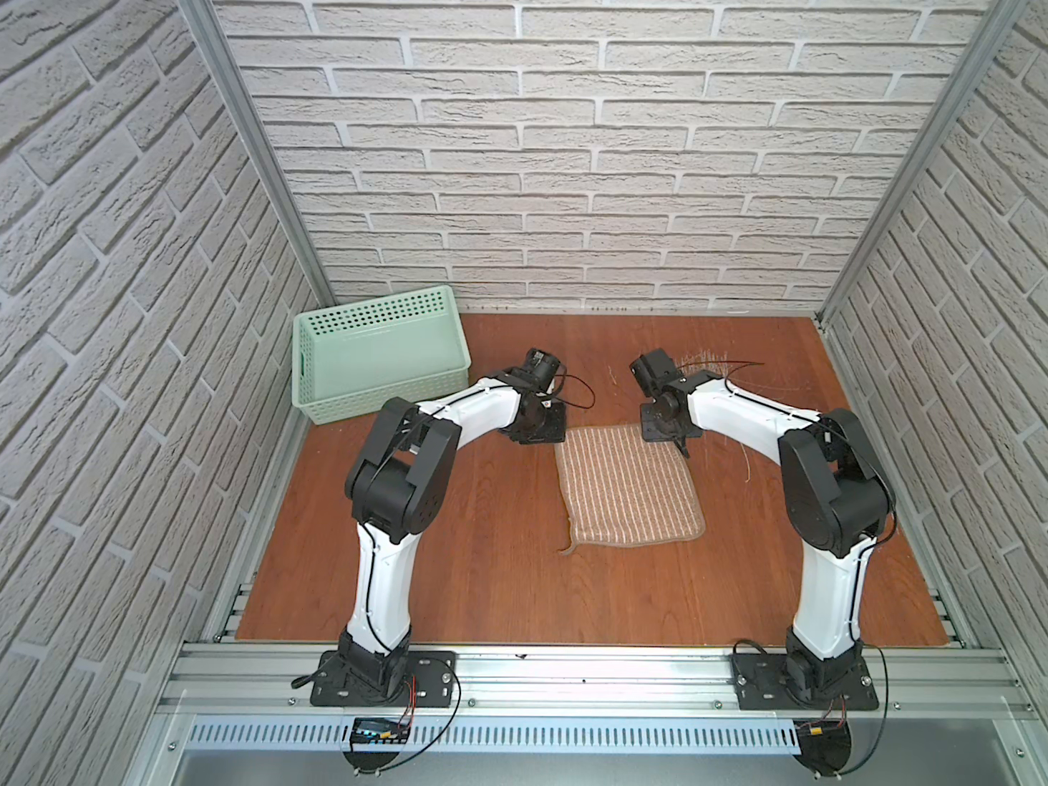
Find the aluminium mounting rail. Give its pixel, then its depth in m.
(582, 691), 0.757 m
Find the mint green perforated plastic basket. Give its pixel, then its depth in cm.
(341, 360), 115.8 cm
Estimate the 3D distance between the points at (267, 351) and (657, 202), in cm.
82.0
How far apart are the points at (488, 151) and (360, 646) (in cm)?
81.7
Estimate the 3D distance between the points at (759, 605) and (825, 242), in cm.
75.5
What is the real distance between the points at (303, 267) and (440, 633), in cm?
79.3
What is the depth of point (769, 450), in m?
0.599
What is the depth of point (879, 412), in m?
1.084
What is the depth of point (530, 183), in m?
1.017
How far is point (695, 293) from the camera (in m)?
1.234
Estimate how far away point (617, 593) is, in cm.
83.8
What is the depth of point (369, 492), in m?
0.552
